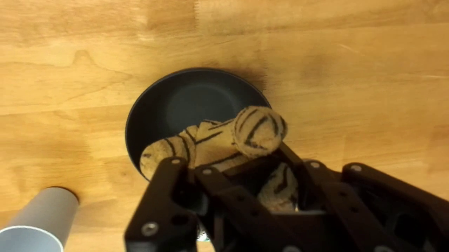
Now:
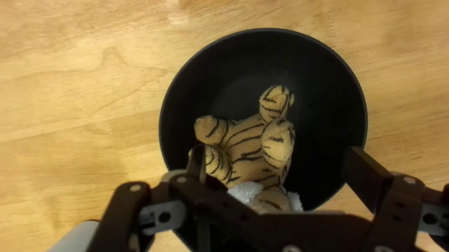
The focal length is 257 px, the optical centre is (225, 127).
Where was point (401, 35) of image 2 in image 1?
[313, 74]
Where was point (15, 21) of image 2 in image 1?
out of view
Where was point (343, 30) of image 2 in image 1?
[273, 65]
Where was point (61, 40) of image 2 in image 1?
[35, 38]
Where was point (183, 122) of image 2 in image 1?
[143, 121]
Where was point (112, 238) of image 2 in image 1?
on the gripper
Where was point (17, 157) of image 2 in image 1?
out of view
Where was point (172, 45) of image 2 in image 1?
[138, 56]
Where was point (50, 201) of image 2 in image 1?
[17, 170]
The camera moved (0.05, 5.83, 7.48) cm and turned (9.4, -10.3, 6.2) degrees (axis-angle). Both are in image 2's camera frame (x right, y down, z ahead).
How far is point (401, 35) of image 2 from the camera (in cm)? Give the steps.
In image 1: (313, 74)
Lens distortion: small
With the camera's turn undone = (313, 74) rotated by (-9.4, 10.3, -6.2) degrees = (361, 102)
Shift in y = 102 - 35 = 67 px
Pixels from centre = 102 - 127 = -25 px
Depth = (focal length * move down - pixels from centre * move ahead) / shift = (257 * 5.83 - (-25) * 7.48) / 67 = (1498.31 - (-187)) / 67 = 1685.31 / 67 = 25.2 cm
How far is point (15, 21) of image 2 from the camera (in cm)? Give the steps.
In image 1: out of view, so can't triangulate
Depth by eye ≈ 25.2 cm
